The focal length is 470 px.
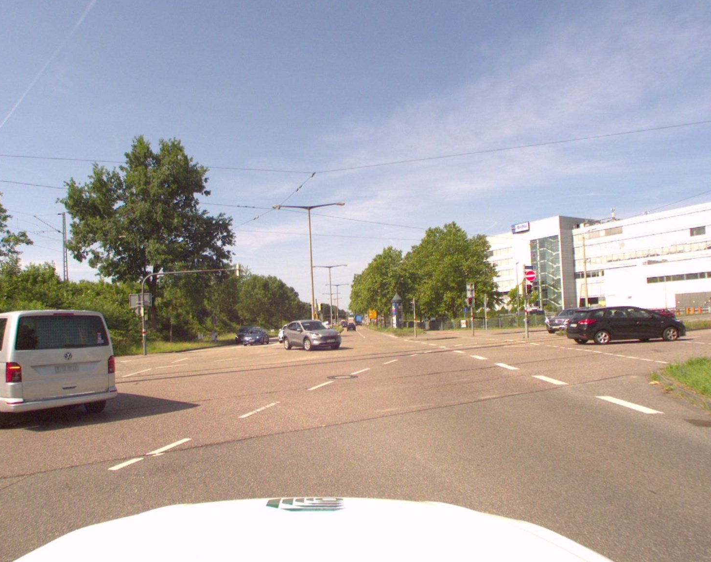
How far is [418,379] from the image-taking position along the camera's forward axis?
11.7 metres

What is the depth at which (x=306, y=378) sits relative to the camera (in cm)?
1261

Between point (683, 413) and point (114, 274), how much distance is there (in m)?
48.2

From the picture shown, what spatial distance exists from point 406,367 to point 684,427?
8520 mm

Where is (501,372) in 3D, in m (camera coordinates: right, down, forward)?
(3.71, 2.40, 12.75)

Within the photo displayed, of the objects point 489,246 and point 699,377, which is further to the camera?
point 489,246

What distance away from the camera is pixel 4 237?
29276 mm

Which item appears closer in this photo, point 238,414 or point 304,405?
point 238,414

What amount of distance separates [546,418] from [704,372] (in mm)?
5028

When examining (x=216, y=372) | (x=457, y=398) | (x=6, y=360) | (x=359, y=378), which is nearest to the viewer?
(x=6, y=360)

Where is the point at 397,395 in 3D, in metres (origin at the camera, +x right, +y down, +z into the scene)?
(0.79, 2.28, 9.53)

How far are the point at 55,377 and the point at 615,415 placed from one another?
339 inches

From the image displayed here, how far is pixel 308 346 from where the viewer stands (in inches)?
976

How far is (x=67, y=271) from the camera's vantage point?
154 feet

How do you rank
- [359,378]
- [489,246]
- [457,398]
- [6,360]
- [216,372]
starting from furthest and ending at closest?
[489,246] → [216,372] → [359,378] → [457,398] → [6,360]

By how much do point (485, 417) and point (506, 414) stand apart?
331 millimetres

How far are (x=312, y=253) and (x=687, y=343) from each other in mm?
22390

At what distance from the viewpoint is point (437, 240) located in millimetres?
74262

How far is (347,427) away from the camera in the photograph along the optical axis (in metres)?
6.80

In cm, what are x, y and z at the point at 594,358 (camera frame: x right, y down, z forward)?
(735, 244, 1573)

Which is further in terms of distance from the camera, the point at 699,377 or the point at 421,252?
the point at 421,252

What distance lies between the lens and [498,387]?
33.8 feet

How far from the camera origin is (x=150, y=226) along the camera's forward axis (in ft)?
146
